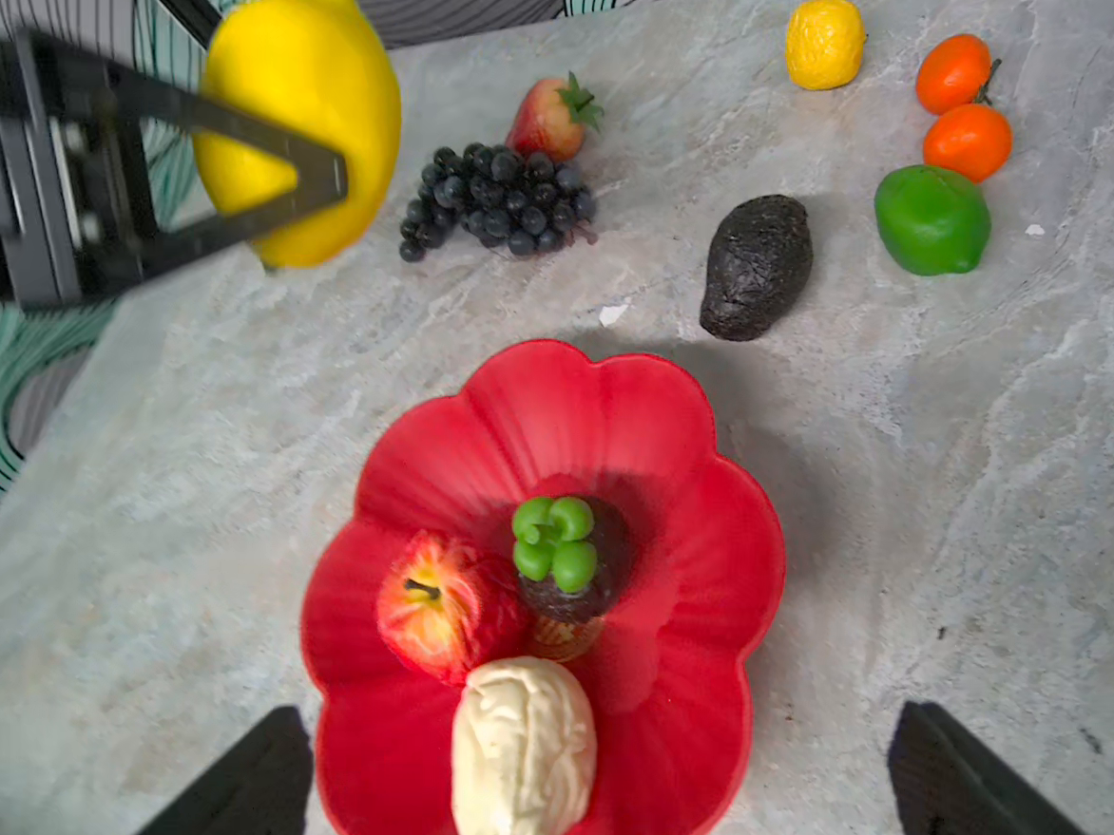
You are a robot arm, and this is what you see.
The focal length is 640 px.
Imagine someone sliding the red apple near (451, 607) over to the lemon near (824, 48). Right or left, in the image?
=> right
Right or left: which way would the avocado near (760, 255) need to move to be horizontally centred in the frame?
=> left
The red scalloped fruit bowl near (551, 425) needs to end up where the red apple near (451, 607) is; how far left/right, up/down and forward/back should it go by the camera's axes? Report lengths in mm. A rough figure will do.
=> left: 41, down: 73, back: 84
With an aperture of 75 mm, is the gripper wide enough for the avocado? (yes/no)
=> Yes.
On screen, must the avocado move down or up to reach the red apple?
=> down
